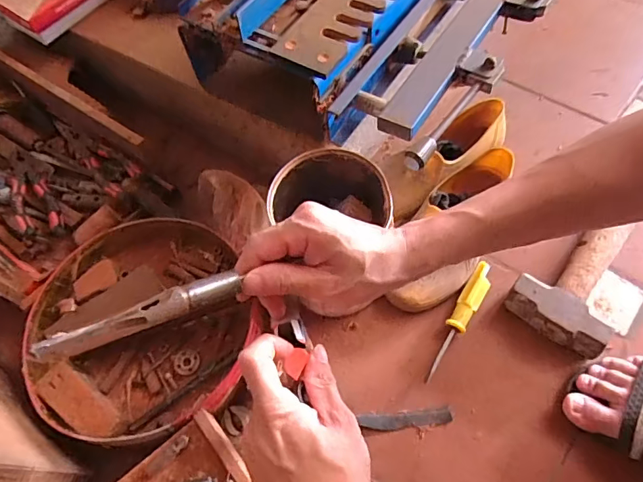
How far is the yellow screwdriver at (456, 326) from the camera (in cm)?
55.4
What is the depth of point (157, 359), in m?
0.517
